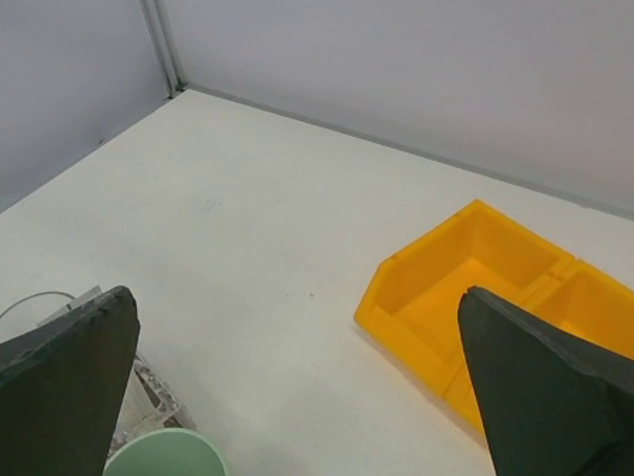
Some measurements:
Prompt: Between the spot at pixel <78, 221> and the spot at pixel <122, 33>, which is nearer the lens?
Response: Looking at the spot at pixel <122, 33> and the spot at pixel <78, 221>, what sits nearer the lens is the spot at pixel <78, 221>.

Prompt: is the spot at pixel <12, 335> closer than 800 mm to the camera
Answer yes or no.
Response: yes

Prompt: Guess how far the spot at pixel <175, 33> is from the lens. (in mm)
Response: The spot at pixel <175, 33> lies at roughly 970 mm from the camera.

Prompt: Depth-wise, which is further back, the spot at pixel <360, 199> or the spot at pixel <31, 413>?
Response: Between the spot at pixel <360, 199> and the spot at pixel <31, 413>, the greater distance from the camera belongs to the spot at pixel <360, 199>.

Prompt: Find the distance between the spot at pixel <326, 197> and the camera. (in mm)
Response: Along the camera's viewing axis, the spot at pixel <326, 197> is 740 mm out.

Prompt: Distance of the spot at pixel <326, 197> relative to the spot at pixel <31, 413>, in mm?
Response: A string stretched from the spot at pixel <31, 413> to the spot at pixel <326, 197> would measure 658 mm.

